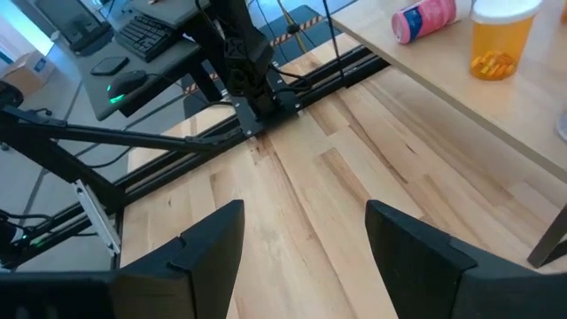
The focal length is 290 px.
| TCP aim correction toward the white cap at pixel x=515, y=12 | right 17 cm and up 9 cm |
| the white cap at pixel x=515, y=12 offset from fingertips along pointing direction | 16 cm |
